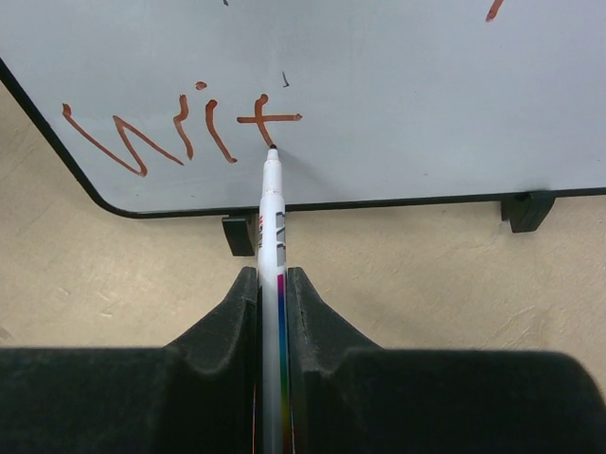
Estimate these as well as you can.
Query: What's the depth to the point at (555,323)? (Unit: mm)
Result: 256
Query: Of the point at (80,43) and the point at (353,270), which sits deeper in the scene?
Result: point at (353,270)
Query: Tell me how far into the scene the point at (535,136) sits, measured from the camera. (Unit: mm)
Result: 185
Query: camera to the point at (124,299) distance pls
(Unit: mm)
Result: 250
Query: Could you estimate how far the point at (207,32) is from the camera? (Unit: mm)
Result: 139
